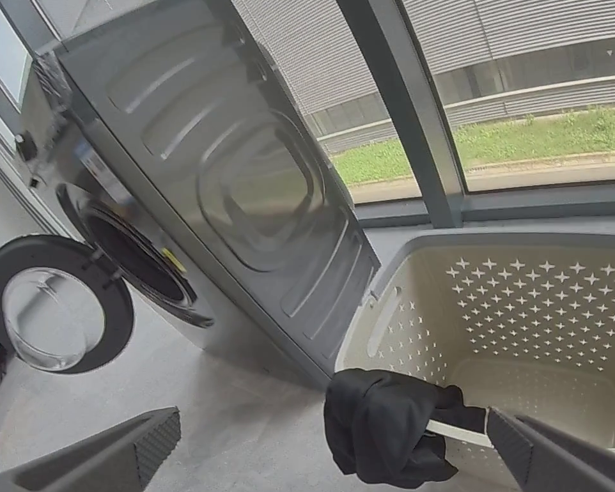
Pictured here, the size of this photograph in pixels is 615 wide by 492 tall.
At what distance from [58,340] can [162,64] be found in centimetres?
85.0

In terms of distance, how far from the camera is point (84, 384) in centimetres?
140.1

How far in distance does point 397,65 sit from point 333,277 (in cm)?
48.4

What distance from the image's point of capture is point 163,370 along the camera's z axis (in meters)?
1.17

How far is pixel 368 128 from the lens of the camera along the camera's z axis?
0.93 metres

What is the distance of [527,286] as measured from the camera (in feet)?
1.39

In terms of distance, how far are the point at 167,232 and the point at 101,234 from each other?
0.42 metres

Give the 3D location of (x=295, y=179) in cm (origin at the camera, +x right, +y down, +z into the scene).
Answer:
(-2.5, -13.4, 66.2)

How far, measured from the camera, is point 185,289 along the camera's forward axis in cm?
63.5

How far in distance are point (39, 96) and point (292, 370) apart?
2.217 feet

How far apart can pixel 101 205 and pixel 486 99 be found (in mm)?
852

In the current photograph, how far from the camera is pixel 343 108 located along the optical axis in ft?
3.01

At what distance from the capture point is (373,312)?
442 mm

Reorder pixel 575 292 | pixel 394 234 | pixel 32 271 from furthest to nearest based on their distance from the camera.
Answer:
1. pixel 394 234
2. pixel 32 271
3. pixel 575 292

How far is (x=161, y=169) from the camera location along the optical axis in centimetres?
45.4

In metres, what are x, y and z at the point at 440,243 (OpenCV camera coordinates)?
(0.194, -0.004, 0.465)

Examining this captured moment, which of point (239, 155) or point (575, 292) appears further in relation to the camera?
point (239, 155)

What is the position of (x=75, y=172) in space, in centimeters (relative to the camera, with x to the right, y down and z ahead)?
(-37.6, -11.8, 46.9)

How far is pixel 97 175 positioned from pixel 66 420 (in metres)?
1.48

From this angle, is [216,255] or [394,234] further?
[394,234]

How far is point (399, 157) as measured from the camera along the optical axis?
96.5 centimetres

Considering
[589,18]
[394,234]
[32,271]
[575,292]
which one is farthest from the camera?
[394,234]

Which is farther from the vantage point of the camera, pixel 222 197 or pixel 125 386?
pixel 125 386
